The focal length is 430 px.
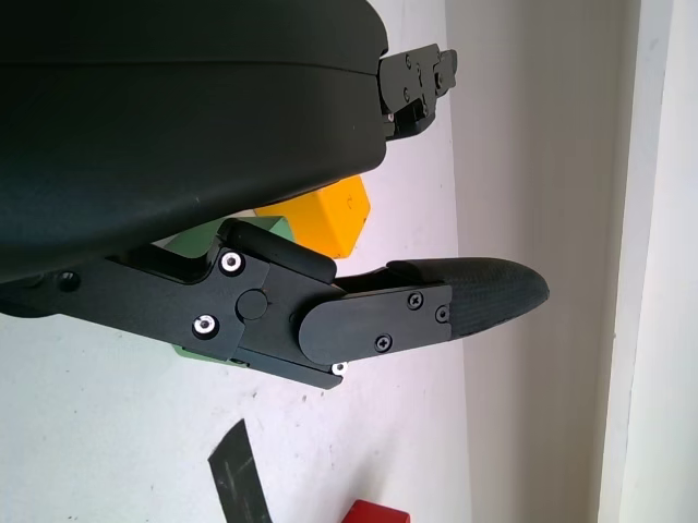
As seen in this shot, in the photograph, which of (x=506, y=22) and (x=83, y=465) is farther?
(x=506, y=22)

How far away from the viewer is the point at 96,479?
0.157m

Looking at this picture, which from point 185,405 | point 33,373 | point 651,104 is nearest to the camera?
point 33,373

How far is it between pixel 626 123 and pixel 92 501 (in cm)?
54.4

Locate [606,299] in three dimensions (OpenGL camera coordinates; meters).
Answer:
(0.318, -0.051, -0.523)

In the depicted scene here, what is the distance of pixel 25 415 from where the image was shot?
0.446ft

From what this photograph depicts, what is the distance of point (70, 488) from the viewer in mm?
149

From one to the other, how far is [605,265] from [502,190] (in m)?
0.152

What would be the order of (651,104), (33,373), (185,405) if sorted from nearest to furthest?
(33,373), (185,405), (651,104)

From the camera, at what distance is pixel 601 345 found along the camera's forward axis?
547mm

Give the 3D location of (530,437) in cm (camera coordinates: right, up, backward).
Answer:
(28.0, -27.7, -65.3)

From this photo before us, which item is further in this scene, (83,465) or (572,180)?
(572,180)

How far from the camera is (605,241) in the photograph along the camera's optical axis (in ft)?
1.650

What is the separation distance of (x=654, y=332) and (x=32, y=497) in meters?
0.605

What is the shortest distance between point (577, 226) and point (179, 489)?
500mm

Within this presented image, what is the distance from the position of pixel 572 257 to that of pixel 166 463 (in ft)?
1.659

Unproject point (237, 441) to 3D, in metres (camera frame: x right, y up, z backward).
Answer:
(-0.058, -0.097, -0.224)

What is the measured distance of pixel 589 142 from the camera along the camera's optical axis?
0.482 metres

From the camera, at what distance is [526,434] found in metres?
0.655

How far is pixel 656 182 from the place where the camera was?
0.451m

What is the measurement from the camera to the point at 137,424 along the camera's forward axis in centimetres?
17.2

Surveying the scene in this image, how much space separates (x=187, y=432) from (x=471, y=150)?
0.478m
